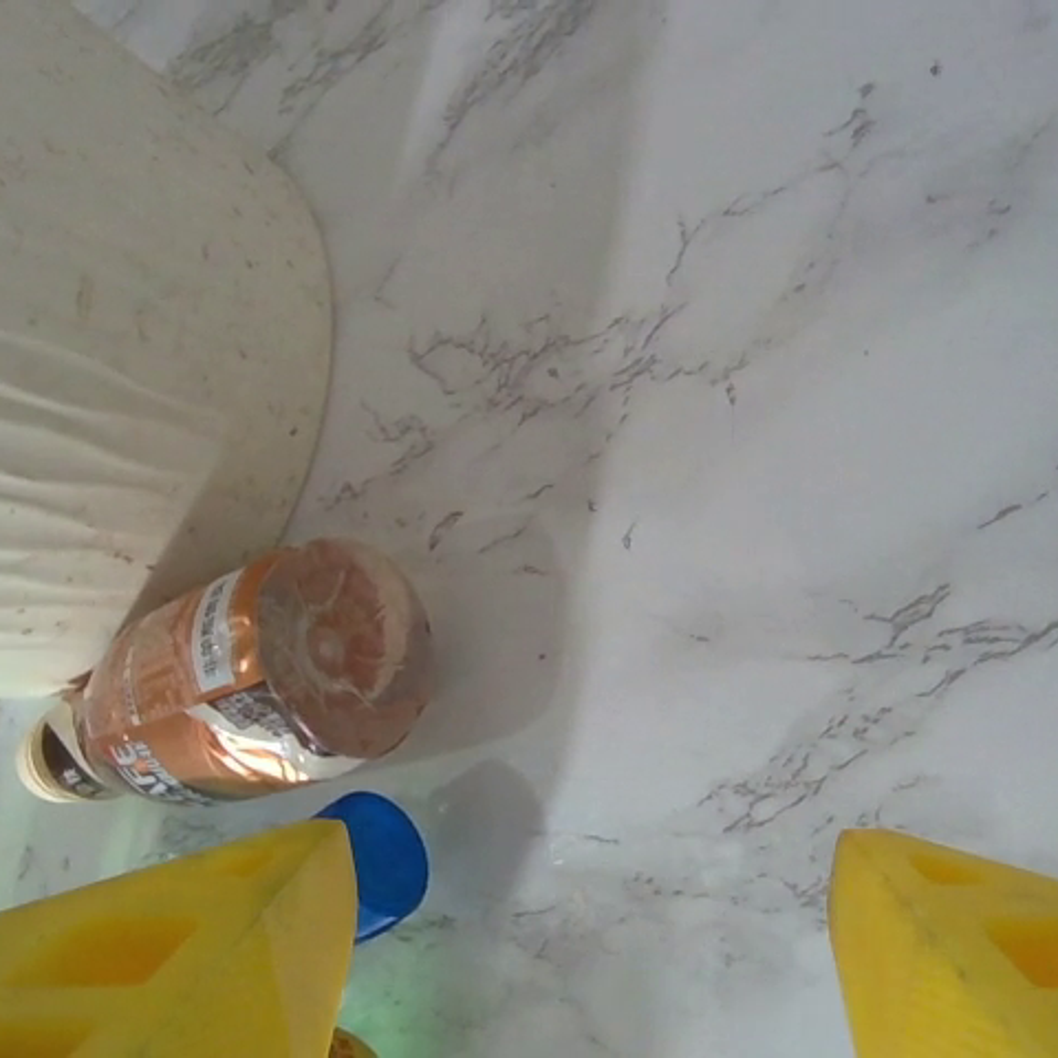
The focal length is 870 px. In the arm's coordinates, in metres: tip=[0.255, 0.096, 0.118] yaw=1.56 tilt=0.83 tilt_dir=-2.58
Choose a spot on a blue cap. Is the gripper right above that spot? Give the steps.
Blue cap: at (391, 854)
Where the gripper would land: (852, 812)
Offset right in the picture: about -0.103 m
Offset up in the picture: about -0.012 m
Picture right, in the arm's axes = (cos(yaw), sin(yaw)) = (cos(1.56), sin(1.56)) = (0.011, 1.000)
Picture up, in the arm's axes = (-sin(yaw), cos(yaw)) = (-1.000, 0.011)
Move = offset right * picture right + offset up * picture up = -0.103 * (0.011, 1.000) + (-0.012) * (-1.000, 0.011) = (0.011, -0.103) m
Target = tip + move = (0.255, 0.096) + (0.011, -0.103) = (0.266, -0.007) m
Length of the move = sqrt(0.011^2 + (-0.103)^2) = 0.104 m
Lined up (within 0.02 m)? 0.104 >= 0.02, so no
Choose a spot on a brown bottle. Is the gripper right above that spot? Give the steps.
Brown bottle: at (276, 677)
Where the gripper would land: (852, 812)
Offset right in the picture: about -0.107 m
Offset up in the picture: about 0.028 m
Picture right, in the arm's axes = (cos(yaw), sin(yaw)) = (cos(1.56), sin(1.56)) = (0.011, 1.000)
Picture up, in the arm's axes = (-sin(yaw), cos(yaw)) = (-1.000, 0.011)
Move = offset right * picture right + offset up * picture up = -0.107 * (0.011, 1.000) + 0.028 * (-1.000, 0.011) = (-0.029, -0.107) m
Target = tip + move = (0.255, 0.096) + (-0.029, -0.107) = (0.226, -0.011) m
Length of the move = sqrt((-0.029)^2 + (-0.107)^2) = 0.111 m
Lined up (within 0.02 m)? 0.111 >= 0.02, so no
